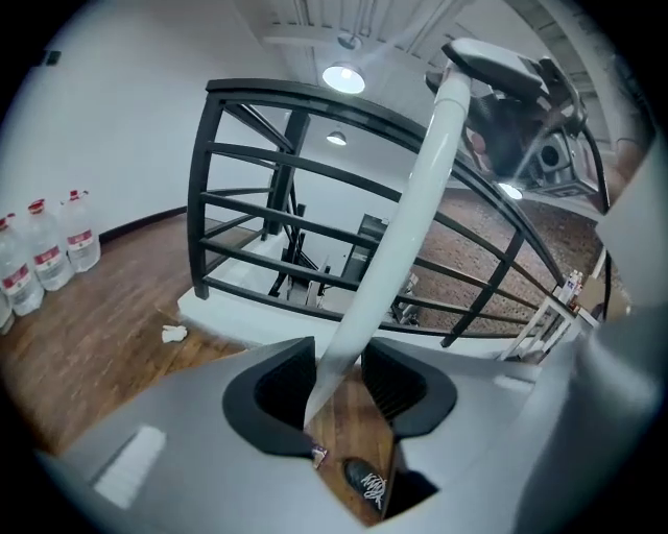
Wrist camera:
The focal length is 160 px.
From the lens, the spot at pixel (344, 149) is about 474.3 cm away.
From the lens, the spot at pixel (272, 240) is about 149.0 cm away.
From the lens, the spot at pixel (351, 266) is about 693.3 cm away.
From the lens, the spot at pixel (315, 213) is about 564.2 cm away.
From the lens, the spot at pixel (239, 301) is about 69.8 cm away.
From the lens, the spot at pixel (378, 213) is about 580.0 cm away.
